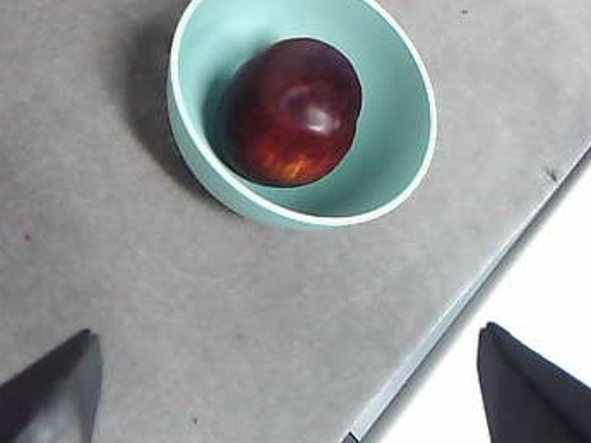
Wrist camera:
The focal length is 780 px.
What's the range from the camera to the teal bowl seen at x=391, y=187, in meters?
0.334 meters
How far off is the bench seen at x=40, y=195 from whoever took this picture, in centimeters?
31.4 centimeters
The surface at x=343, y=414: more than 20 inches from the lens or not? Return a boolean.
false
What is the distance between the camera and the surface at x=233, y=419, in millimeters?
320 millimeters
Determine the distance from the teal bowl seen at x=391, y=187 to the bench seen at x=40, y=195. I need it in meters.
0.146 meters
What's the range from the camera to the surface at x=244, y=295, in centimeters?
33.8 centimeters
